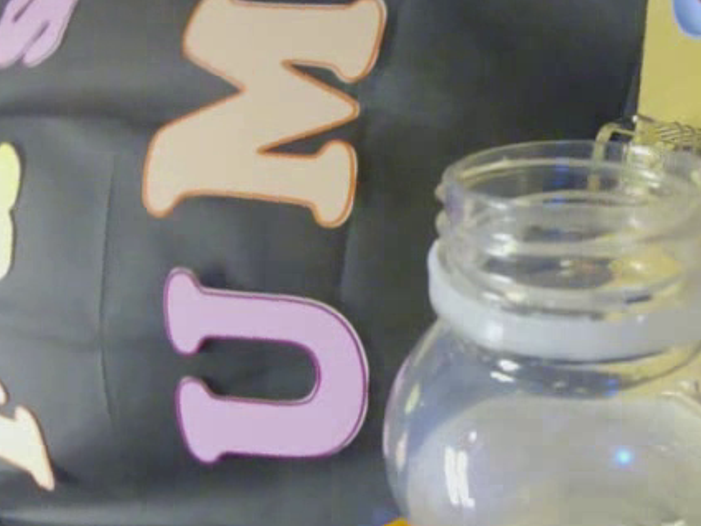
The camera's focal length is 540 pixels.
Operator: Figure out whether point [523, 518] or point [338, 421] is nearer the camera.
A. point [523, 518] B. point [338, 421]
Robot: A.
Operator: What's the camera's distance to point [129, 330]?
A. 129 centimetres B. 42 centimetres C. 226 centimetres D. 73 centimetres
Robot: D.
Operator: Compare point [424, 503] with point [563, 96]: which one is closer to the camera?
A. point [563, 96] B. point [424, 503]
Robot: B.
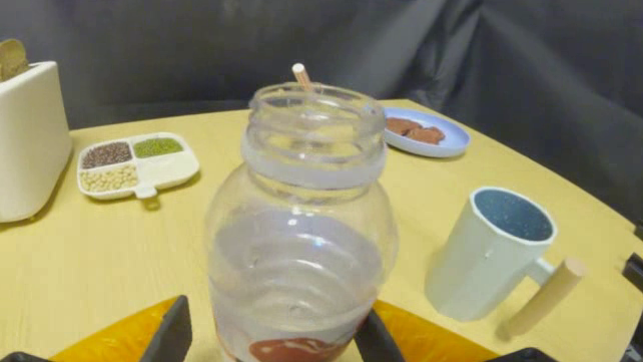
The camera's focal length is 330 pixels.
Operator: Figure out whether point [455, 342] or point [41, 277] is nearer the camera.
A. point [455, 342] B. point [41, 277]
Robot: A.
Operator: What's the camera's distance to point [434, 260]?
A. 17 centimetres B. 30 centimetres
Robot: B.
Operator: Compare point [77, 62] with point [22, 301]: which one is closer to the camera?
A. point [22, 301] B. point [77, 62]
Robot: A.
